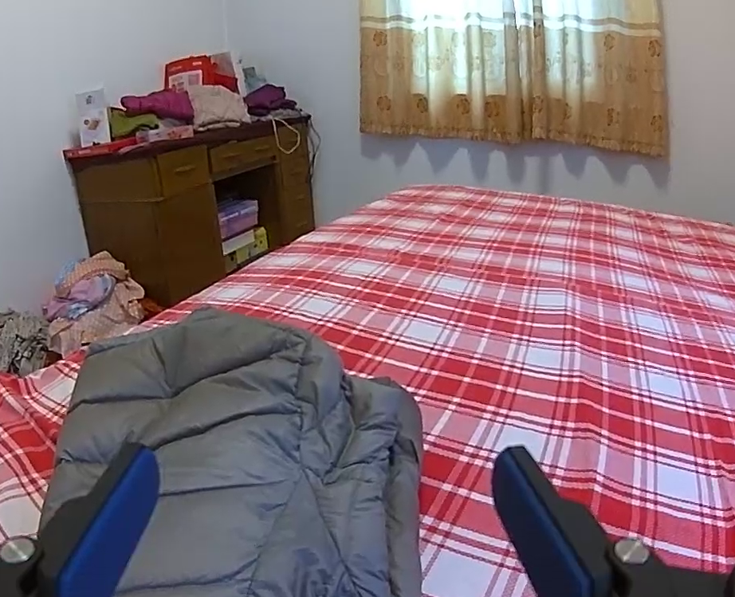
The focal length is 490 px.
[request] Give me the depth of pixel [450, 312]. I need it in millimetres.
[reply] Approximately 655mm
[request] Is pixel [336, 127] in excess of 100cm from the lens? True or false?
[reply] True
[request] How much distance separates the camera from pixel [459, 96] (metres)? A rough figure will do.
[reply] Approximately 2.07m
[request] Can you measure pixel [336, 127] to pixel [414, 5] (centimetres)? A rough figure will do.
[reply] Approximately 78cm
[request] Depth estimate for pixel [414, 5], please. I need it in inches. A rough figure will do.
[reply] Approximately 79in
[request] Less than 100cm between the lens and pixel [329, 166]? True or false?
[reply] False
